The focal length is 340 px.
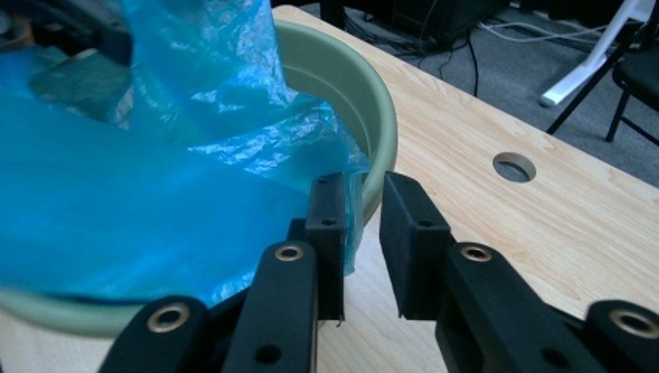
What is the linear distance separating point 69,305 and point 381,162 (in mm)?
129

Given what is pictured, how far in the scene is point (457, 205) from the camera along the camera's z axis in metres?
0.376

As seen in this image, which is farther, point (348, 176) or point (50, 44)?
point (50, 44)

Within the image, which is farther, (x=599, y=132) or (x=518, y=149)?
(x=599, y=132)

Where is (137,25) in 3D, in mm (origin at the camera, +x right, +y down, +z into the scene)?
(-93, -78, 162)

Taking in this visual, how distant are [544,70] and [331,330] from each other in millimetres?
1751

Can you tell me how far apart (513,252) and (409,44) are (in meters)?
1.535

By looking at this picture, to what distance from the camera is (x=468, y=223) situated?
362 mm

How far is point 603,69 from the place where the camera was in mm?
910

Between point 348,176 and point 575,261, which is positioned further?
point 575,261

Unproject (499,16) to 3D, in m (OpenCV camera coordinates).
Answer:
(0.952, -0.947, 1.869)

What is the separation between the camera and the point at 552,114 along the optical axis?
1376 mm

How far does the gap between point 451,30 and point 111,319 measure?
5.799 ft

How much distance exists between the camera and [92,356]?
288 mm

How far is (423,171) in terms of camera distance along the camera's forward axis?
408 mm

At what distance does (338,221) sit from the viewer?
0.247 ft

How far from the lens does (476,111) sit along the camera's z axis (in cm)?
47.5
